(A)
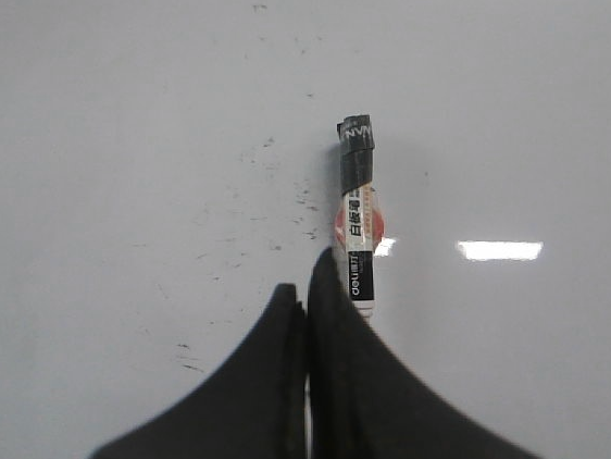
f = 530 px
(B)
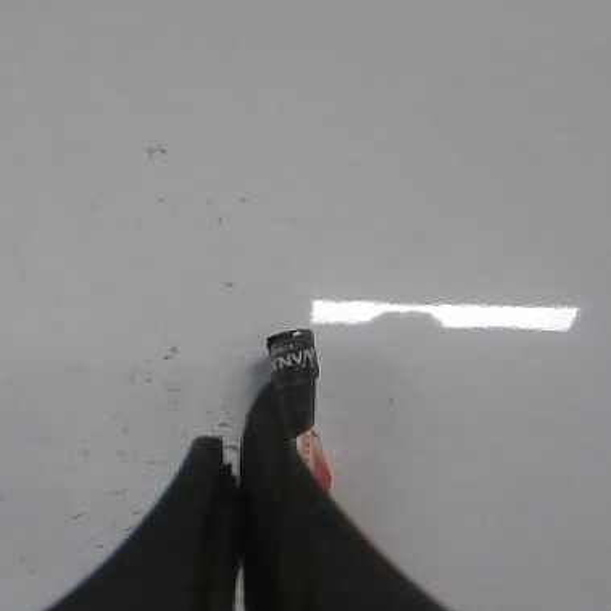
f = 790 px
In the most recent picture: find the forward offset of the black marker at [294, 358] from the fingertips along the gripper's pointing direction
21.2 centimeters.
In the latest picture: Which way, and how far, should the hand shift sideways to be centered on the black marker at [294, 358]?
Right: 2.4 centimeters.
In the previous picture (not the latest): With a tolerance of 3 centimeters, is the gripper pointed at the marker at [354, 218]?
No.
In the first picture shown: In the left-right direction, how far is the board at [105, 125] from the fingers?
Left: 12.9 centimeters.
